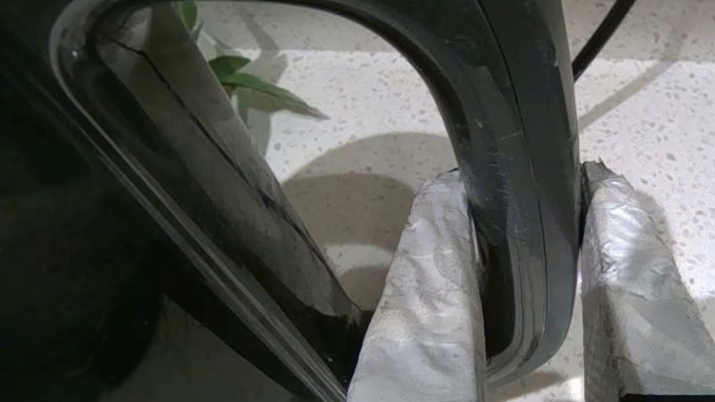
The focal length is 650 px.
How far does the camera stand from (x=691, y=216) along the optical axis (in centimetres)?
27.1

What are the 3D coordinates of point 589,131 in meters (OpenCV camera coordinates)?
(0.116, -0.035, 0.312)

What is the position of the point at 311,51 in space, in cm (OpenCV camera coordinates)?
(-2.5, -8.6, 38.8)

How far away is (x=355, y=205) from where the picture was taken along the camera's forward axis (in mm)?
325

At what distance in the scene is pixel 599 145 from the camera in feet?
1.00

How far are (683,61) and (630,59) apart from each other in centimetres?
2.7

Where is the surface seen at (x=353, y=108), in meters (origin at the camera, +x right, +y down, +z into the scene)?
(-0.001, -0.050, 0.359)

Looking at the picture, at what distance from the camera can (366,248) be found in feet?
1.02

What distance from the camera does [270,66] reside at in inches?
15.21

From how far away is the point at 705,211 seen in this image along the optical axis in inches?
10.66

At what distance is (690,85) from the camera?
0.31 meters

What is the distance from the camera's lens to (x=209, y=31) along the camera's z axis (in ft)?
1.24

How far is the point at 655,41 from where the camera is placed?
316 millimetres
